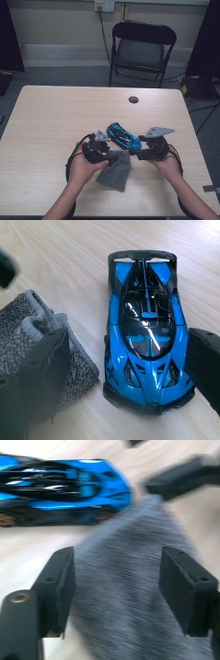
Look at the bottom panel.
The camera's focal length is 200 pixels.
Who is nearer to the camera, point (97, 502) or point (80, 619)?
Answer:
Looks like point (80, 619).
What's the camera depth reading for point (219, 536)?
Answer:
It's about 21.7 cm away.
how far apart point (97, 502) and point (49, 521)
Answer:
The distance is about 4.7 cm.
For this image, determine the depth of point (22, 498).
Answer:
I'd estimate 15.7 cm.
